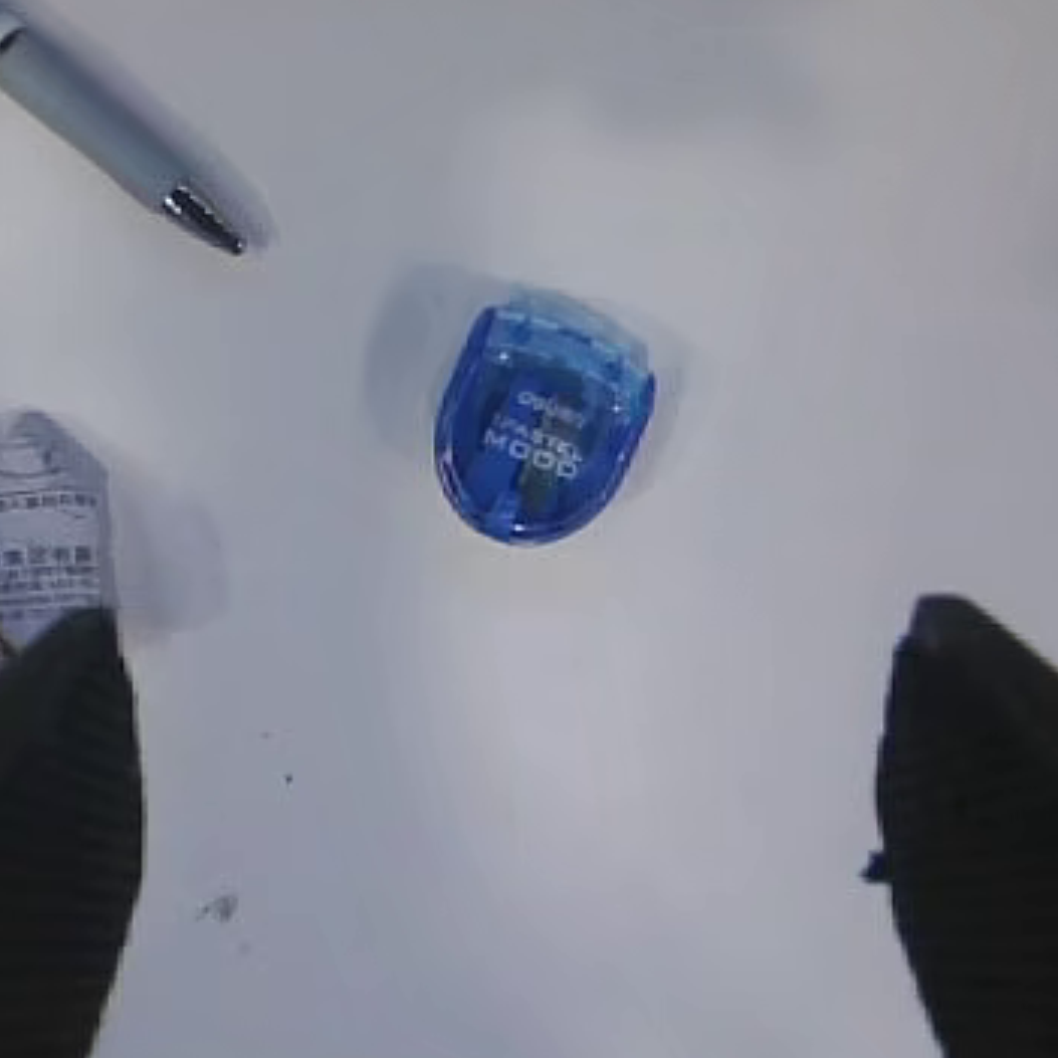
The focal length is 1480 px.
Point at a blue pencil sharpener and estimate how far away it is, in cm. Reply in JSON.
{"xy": [547, 426], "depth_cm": 26.7}
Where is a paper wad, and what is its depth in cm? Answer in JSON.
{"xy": [1, 529], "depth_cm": 26.4}
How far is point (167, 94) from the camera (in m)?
0.279
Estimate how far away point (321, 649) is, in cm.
28.8
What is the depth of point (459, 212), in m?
0.281
